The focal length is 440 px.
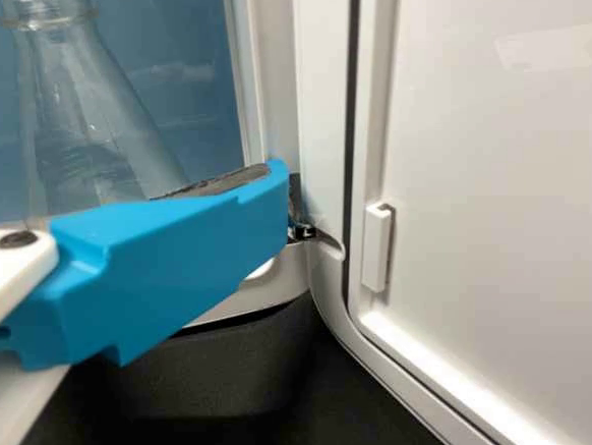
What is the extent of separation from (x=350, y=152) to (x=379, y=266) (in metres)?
0.04

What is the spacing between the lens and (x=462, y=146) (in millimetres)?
115

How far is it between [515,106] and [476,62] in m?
0.01

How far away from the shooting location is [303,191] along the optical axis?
17.5cm

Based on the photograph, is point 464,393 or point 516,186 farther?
point 464,393

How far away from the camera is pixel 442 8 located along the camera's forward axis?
0.349ft

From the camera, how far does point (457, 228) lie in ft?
0.41

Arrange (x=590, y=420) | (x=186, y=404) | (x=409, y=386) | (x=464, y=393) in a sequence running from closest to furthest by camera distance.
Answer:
1. (x=590, y=420)
2. (x=464, y=393)
3. (x=409, y=386)
4. (x=186, y=404)

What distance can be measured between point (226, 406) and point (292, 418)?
0.091 ft

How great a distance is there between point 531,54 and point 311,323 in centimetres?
15.0

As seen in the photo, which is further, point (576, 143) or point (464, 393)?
point (464, 393)

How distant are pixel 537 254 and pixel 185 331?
0.536 feet

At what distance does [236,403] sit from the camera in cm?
18.1

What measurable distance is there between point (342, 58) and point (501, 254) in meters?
0.07

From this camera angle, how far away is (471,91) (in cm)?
10.8

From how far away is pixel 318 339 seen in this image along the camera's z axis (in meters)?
0.20

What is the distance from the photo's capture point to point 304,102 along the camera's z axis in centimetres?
15.5

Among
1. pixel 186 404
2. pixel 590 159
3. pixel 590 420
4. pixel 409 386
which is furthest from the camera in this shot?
pixel 186 404

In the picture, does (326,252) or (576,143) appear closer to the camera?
(576,143)

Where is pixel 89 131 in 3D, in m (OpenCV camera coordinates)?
(-0.092, -0.040, 0.199)

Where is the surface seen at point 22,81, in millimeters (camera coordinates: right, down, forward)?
(-113, -58, 186)

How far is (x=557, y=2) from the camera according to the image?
0.09 metres

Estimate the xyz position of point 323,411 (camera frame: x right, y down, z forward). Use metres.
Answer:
(0.011, 0.075, 0.175)
